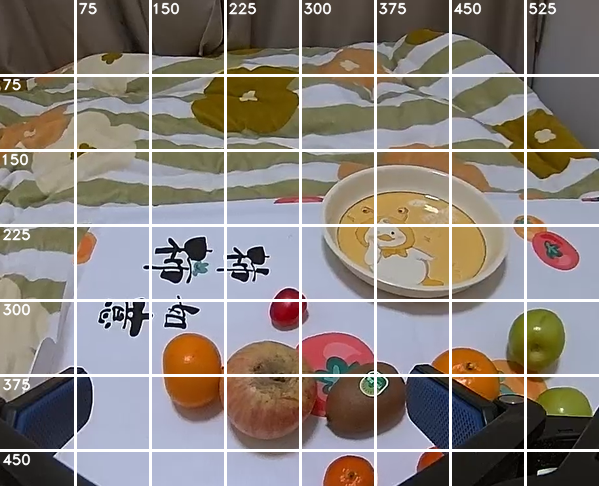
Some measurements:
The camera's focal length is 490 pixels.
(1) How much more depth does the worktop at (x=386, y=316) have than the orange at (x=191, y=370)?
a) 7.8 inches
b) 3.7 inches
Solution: b
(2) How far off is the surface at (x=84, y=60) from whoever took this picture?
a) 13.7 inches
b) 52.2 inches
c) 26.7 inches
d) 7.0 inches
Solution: b
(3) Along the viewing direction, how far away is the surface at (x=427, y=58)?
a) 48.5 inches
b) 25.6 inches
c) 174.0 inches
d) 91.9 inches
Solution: a
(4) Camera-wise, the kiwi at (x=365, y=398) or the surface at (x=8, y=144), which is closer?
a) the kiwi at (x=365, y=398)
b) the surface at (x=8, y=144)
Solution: a
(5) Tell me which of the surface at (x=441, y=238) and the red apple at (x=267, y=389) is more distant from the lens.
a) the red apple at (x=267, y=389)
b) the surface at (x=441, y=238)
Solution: b
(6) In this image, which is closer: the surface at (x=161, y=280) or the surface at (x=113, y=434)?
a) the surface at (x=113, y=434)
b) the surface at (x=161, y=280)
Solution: a
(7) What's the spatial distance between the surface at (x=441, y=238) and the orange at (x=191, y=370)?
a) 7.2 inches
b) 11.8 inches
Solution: b
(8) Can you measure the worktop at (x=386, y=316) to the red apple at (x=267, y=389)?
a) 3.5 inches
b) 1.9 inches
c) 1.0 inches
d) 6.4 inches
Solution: d
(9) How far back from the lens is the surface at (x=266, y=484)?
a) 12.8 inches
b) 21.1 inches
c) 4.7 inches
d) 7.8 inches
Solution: a
